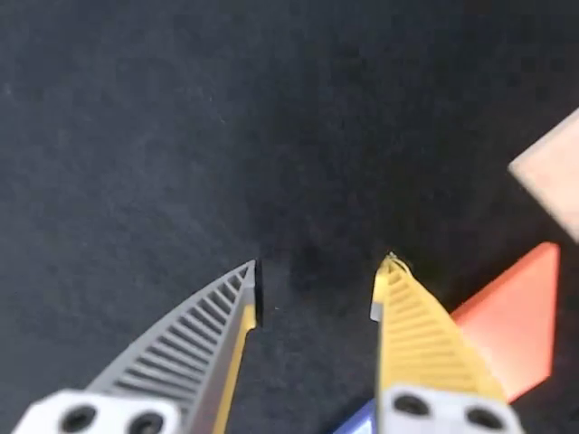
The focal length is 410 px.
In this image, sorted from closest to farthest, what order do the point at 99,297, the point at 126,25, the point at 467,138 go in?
the point at 467,138, the point at 126,25, the point at 99,297

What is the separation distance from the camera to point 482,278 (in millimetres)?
107

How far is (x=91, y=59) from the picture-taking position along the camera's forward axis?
0.13 m

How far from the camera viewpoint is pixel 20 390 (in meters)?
0.16

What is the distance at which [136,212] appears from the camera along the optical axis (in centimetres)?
13.3

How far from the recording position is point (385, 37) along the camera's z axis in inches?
4.00

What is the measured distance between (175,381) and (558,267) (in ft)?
0.30

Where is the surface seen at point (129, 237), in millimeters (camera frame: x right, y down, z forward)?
(-49, 8, 135)

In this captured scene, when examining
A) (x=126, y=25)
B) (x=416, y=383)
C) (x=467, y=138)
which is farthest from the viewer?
(x=126, y=25)

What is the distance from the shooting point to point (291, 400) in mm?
128

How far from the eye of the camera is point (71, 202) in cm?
14.0

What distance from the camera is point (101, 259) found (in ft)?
0.46

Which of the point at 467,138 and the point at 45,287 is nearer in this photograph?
the point at 467,138

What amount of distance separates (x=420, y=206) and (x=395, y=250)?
14 millimetres

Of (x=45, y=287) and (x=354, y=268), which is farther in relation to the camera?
(x=45, y=287)

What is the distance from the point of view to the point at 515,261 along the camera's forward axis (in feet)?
0.34

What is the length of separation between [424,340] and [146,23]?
11.3 cm

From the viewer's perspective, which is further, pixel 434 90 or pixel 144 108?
pixel 144 108

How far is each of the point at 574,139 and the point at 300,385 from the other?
9.8 centimetres

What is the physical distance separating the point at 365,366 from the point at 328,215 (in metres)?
0.04

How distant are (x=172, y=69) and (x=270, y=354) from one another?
91 millimetres

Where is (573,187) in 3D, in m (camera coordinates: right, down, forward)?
(0.068, -0.006, 0.096)

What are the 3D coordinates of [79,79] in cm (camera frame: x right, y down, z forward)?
(-6.3, -4.2, 12.9)
